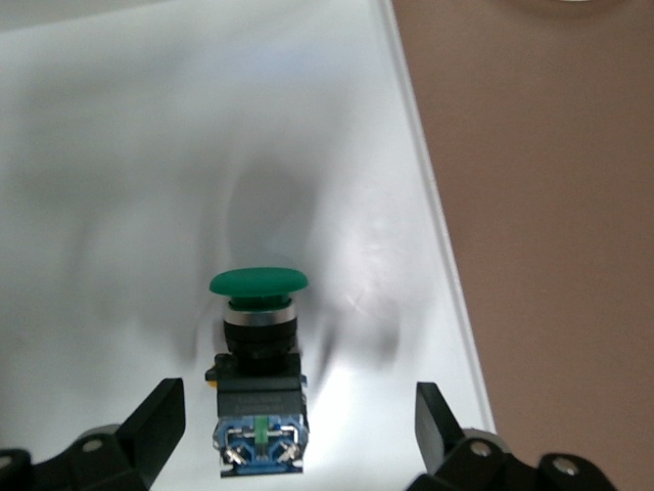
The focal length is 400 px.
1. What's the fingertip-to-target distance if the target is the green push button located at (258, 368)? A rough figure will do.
About 1in.
